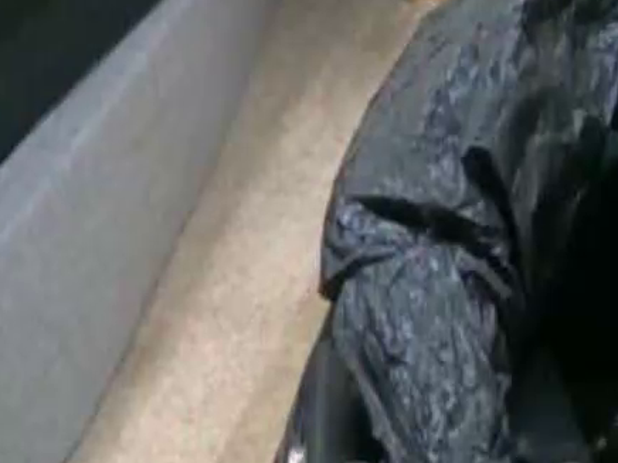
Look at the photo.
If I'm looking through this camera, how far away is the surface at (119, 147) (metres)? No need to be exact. That's 0.64 metres.
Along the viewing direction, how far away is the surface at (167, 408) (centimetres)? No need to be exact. Around 62 centimetres.
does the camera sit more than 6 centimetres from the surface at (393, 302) Yes
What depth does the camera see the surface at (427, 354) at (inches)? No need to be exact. It's roughly 4 inches from the lens.
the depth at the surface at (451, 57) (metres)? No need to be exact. About 0.13 metres from the camera.
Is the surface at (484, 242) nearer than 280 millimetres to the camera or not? Yes
